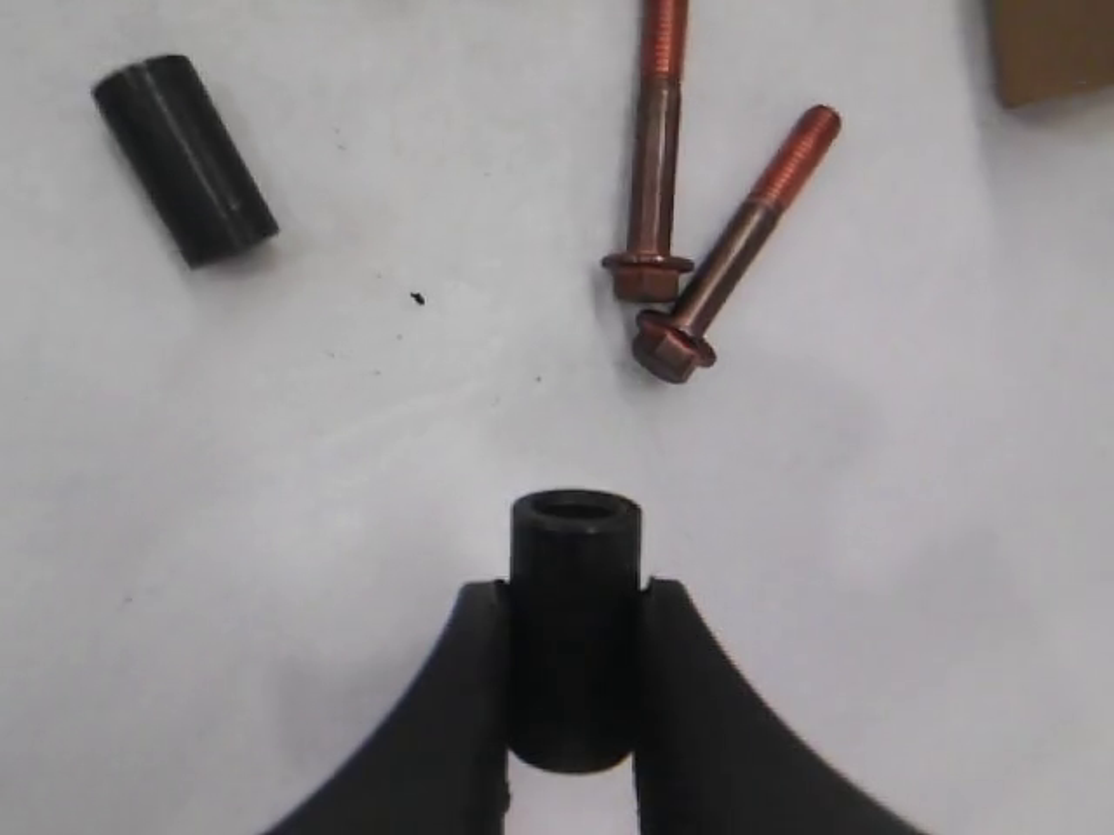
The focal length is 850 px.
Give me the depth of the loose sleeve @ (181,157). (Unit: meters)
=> ~0.145 m
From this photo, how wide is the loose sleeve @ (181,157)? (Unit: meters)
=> ~0.018 m
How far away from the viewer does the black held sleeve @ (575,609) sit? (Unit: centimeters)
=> ~10.4 cm
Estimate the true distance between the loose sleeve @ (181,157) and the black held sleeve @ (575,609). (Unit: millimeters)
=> ~101 mm
